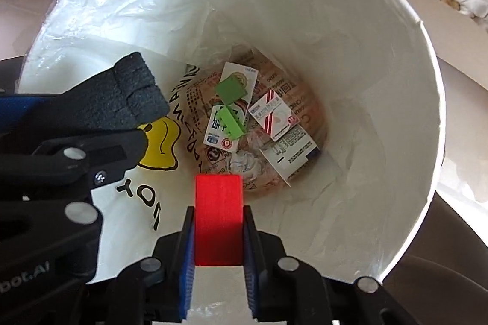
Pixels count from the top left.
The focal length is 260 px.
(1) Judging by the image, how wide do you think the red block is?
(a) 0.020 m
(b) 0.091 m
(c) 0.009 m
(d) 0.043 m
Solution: a
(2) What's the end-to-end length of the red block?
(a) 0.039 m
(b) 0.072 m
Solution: a
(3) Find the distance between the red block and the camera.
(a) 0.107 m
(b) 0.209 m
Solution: a
